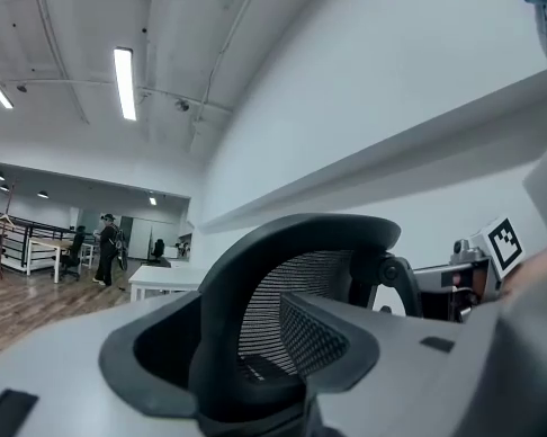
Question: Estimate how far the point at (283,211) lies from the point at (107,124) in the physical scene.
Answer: A string stretched from the point at (107,124) to the point at (283,211) would measure 13.0 ft.

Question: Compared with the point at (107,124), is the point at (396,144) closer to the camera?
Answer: yes

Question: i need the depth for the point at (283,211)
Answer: The point at (283,211) is at a depth of 4.0 ft.

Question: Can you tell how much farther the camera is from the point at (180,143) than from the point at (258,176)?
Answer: The distance from the camera to the point at (180,143) minus the distance to the point at (258,176) comes out to 6.0 ft.

